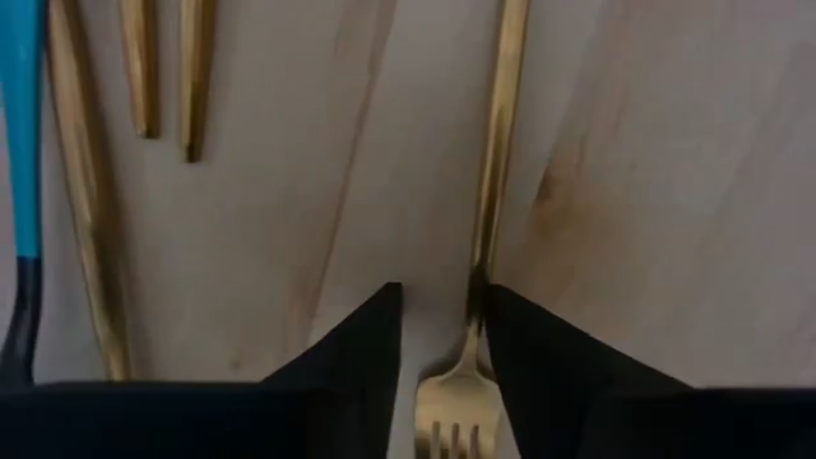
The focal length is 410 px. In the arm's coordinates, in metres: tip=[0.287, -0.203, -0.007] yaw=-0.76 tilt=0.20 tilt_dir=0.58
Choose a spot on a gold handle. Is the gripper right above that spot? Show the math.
Gold handle: pixel (196, 51)
Going straight down, the gripper lands at: (449, 305)
Offset right in the picture ~ -0.059 m
Offset up in the picture ~ 0.062 m
Picture right, in the arm's axes = (cos(yaw), sin(yaw)) = (cos(-0.76), sin(-0.76)) = (0.725, -0.689)
Picture up, in the arm's axes = (-sin(yaw), cos(yaw)) = (0.689, 0.725)
Move = offset right * picture right + offset up * picture up = -0.059 * (0.725, -0.689) + 0.062 * (0.689, 0.725) = (0.000, 0.086) m
Goal = tip + move = (0.287, -0.203) + (0.000, 0.086) = (0.287, -0.117) m
Length of the move = sqrt(0.000**2 + 0.086**2) = 0.086 m
Lined up (within 0.02 m)? 0.086 >= 0.02, so no
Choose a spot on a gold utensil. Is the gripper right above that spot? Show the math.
Gold utensil: pixel (89, 172)
Going straight down, the gripper lands at: (449, 305)
Offset right in the picture ~ -0.088 m
Offset up in the picture ~ 0.035 m
Picture right, in the arm's axes = (cos(yaw), sin(yaw)) = (cos(-0.76), sin(-0.76)) = (0.725, -0.689)
Picture up, in the arm's axes = (-sin(yaw), cos(yaw)) = (0.689, 0.725)
Move = offset right * picture right + offset up * picture up = -0.088 * (0.725, -0.689) + 0.035 * (0.689, 0.725) = (-0.040, 0.086) m
Goal = tip + move = (0.287, -0.203) + (-0.040, 0.086) = (0.247, -0.117) m
Length of the move = sqrt((-0.040)**2 + 0.086**2) = 0.095 m
Lined up (within 0.02 m)? 0.095 >= 0.02, so no
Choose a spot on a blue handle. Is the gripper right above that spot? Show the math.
Blue handle: pixel (29, 50)
Going straight down, the gripper lands at: (449, 305)
Offset right in the picture ~ -0.094 m
Offset up in the picture ~ 0.063 m
Picture right, in the arm's axes = (cos(yaw), sin(yaw)) = (cos(-0.76), sin(-0.76)) = (0.725, -0.689)
Picture up, in the arm's axes = (-sin(yaw), cos(yaw)) = (0.689, 0.725)
Move = offset right * picture right + offset up * picture up = -0.094 * (0.725, -0.689) + 0.063 * (0.689, 0.725) = (-0.025, 0.110) m
Goal = tip + move = (0.287, -0.203) + (-0.025, 0.110) = (0.262, -0.093) m
Length of the move = sqrt((-0.025)**2 + 0.110**2) = 0.113 m
Lined up (within 0.02 m)? 0.113 >= 0.02, so no
